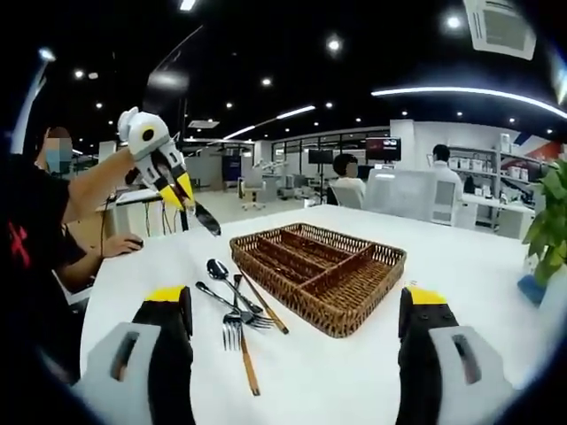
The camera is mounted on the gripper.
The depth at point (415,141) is 3.89 m.
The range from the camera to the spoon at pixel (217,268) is 0.36 m.
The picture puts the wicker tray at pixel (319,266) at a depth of 0.33 m.
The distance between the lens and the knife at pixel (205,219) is 0.21 m.
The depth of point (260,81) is 3.23 m.
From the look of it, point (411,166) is 3.99 m from the camera.
